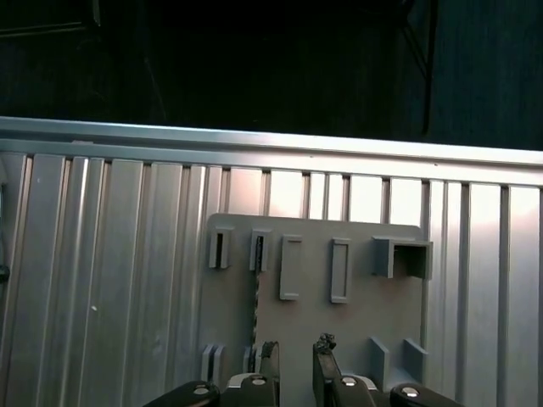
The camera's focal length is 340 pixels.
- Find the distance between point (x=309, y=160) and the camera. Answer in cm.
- 33.5 centimeters
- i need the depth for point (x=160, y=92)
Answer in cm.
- 116.8 centimeters
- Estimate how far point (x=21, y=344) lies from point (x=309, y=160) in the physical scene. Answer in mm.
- 332 millimeters
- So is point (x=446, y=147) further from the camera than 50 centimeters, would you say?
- No
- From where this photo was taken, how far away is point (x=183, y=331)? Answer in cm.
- 32.2 centimeters
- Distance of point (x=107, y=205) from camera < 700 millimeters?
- Yes
